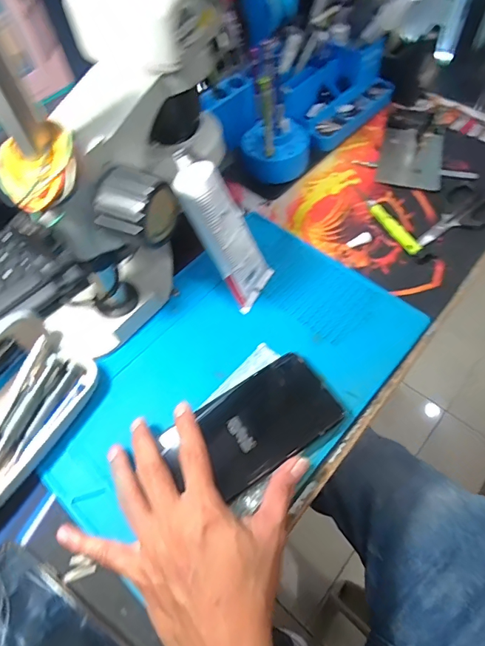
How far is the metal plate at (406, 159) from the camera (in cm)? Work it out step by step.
Edge pixels: (378, 160), (442, 160)
Physical span ≈ 8.0 cm
Apparent span = 442 - 378 = 64 px
Focal length ≈ 430 px
Distance = focal length * physical span / apparent span = 430 * 8.0 / 64 = 53.8 cm
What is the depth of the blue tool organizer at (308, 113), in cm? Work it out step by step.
Edge pixels: (224, 140), (393, 88)
Physical span ≈ 22.4 cm
Apparent span = sqrt((393 - 224)^2 + (140 - 88)^2) = 177 px
Distance = focal length * physical span / apparent span = 430 * 22.4 / 177 = 54.4 cm
